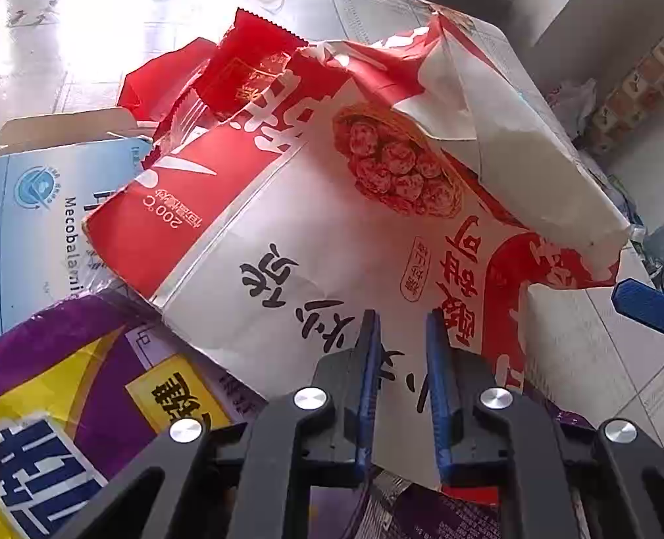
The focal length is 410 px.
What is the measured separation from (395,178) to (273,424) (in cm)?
9.2

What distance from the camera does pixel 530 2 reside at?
3.423 ft

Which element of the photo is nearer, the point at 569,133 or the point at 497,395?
the point at 497,395

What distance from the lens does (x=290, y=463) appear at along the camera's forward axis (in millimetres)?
62

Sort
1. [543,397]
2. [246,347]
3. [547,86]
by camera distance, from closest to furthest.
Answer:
1. [246,347]
2. [543,397]
3. [547,86]

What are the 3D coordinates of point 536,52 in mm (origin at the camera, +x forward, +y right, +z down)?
(1121, 689, -748)

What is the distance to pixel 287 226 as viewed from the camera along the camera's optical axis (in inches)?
4.77

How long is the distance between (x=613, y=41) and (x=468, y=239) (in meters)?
1.68

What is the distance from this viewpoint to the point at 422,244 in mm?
134

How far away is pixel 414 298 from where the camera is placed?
13.0 cm

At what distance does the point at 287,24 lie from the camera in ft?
0.85

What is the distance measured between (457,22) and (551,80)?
1.20m

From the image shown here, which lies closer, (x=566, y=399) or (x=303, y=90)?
(x=303, y=90)

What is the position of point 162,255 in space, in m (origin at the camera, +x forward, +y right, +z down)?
(0.108, -0.049, -0.003)

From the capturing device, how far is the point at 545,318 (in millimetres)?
200

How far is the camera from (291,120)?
5.20 inches

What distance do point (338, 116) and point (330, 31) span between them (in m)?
0.19
